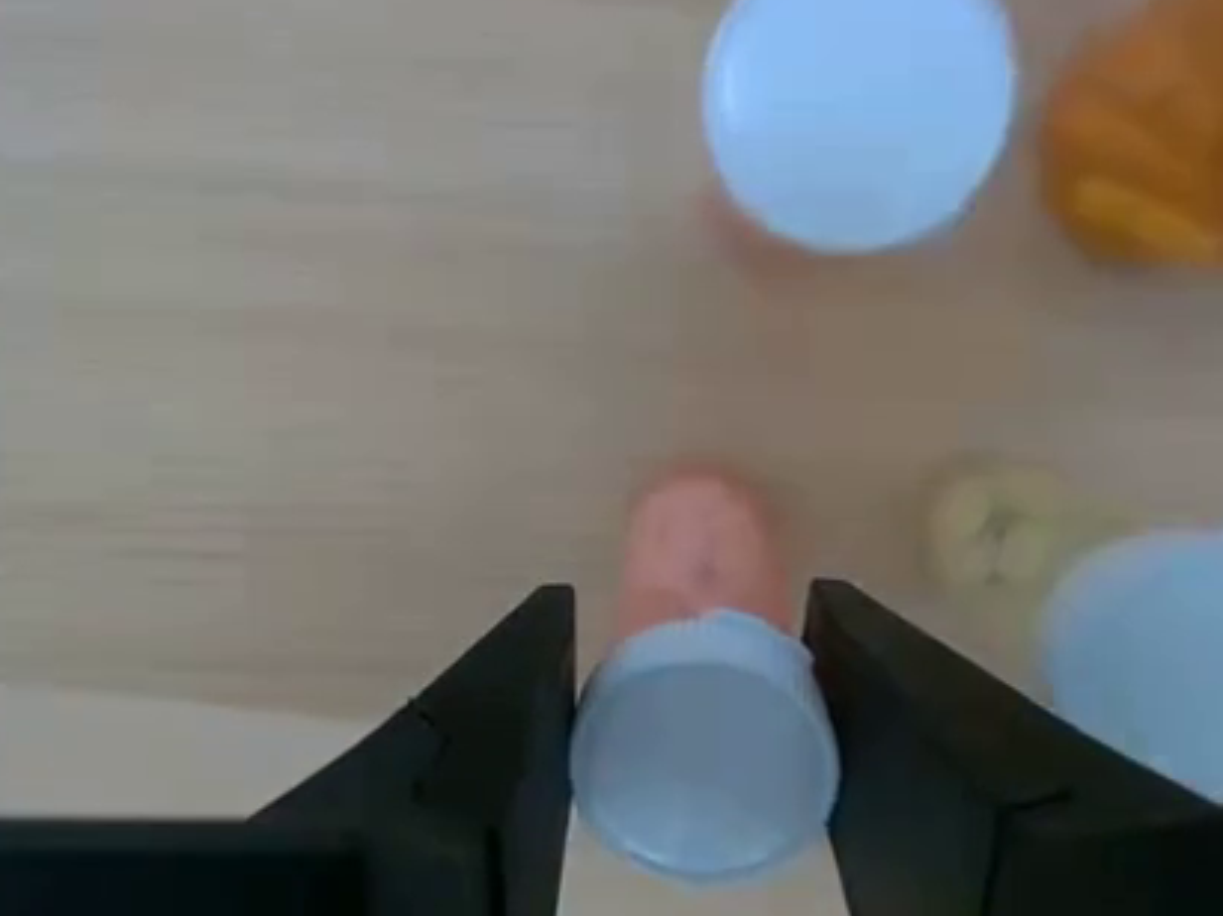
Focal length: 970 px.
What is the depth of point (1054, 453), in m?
0.155
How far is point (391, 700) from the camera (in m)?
0.177
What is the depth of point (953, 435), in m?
0.156
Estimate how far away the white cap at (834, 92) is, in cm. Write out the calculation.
True span ~ 2.7 cm
Edge pixels: (703, 92), (1013, 92)
Apparent span = 1013 - 703 = 310 px
Depth = focal length * true span / apparent span = 970 * 2.7 / 310 = 8.4 cm
